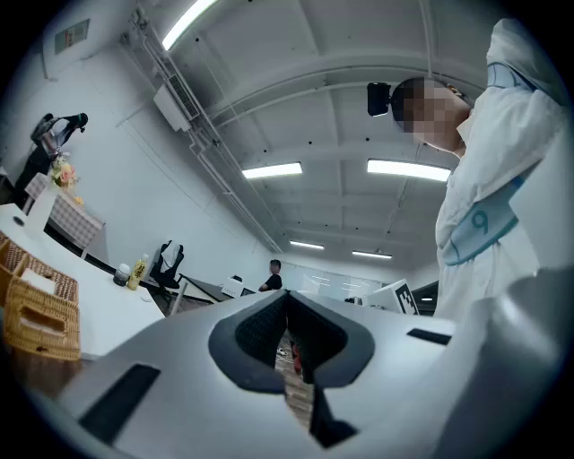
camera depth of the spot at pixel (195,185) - 2.67 metres
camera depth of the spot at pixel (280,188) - 3.83 metres
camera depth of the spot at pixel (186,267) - 2.59 metres
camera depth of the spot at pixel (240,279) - 4.13 metres
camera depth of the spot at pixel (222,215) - 3.46 metres
